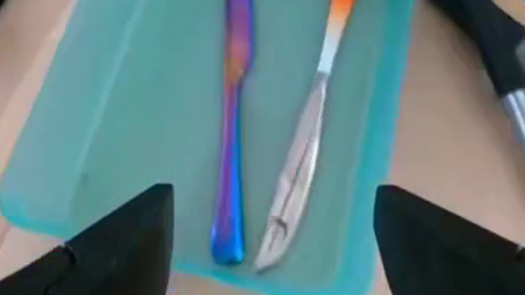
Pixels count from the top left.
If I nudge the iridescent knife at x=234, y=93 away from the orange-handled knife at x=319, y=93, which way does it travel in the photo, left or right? left
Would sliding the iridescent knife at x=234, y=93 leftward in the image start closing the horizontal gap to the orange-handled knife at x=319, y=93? no
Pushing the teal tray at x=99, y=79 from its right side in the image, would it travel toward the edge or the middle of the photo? the edge
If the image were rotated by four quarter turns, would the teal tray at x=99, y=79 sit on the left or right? left
